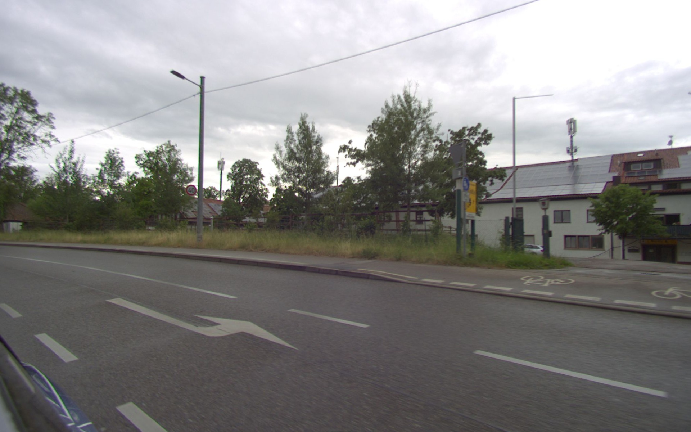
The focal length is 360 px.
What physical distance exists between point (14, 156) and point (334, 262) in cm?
4516

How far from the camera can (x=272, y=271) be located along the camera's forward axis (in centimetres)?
1019

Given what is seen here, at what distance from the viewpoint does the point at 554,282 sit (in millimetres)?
7424

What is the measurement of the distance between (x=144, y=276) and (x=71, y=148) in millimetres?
37830

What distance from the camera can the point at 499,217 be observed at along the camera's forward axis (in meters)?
45.2

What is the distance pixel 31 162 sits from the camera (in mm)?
41158

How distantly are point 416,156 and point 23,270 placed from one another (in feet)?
51.1

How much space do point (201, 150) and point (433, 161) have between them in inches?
491

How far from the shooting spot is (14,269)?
40.5 feet

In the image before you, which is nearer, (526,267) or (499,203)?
(526,267)

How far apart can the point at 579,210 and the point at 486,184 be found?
1525cm

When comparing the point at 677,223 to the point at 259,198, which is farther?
the point at 259,198

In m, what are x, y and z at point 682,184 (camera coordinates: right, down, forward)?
(33.06, -2.85, 34.67)

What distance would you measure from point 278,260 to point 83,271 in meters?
5.99

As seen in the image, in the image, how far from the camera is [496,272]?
29.5 feet

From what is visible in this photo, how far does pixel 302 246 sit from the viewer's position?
14.8m

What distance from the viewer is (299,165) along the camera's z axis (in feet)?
76.9

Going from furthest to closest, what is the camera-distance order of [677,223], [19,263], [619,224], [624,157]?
1. [624,157]
2. [677,223]
3. [619,224]
4. [19,263]

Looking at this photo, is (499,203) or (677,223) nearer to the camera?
(677,223)

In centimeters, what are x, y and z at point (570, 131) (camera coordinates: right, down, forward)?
(3523, -1240, 5480)

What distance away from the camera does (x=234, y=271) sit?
10.3 meters

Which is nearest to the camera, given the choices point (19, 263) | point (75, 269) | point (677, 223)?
point (75, 269)

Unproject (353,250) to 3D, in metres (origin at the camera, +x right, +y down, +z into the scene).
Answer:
(0.50, 1.30, 13.45)
